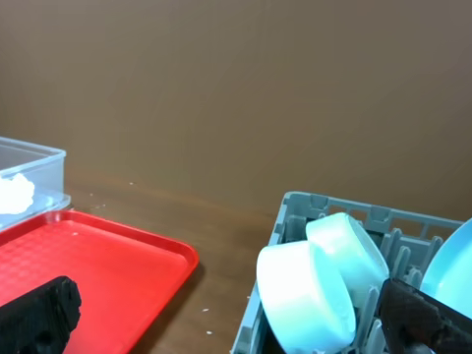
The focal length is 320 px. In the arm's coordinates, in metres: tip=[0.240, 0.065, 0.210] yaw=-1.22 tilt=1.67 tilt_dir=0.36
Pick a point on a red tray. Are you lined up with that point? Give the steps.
Red tray: at (129, 265)
Where the gripper would land if it went straight down: below the picture
Error right in the picture ≈ -0.123 m
Error up in the picture ≈ 0.313 m
Picture right, in the arm's axes = (cos(yaw), sin(yaw)) = (cos(-1.22), sin(-1.22)) = (0.344, -0.939)
Picture up, in the arm's axes = (-sin(yaw), cos(yaw)) = (0.939, 0.344)
Move = error right × picture right + error up × picture up = -0.123 × (0.344, -0.939) + 0.313 × (0.939, 0.344) = (0.252, 0.223) m
Goal = tip + move = (0.240, 0.065) + (0.252, 0.223) = (0.492, 0.288) m
Length of the move = √(0.252² + 0.223²) = 0.337 m
Lined up (within 0.02 m)? 0.337 ≥ 0.02, so no
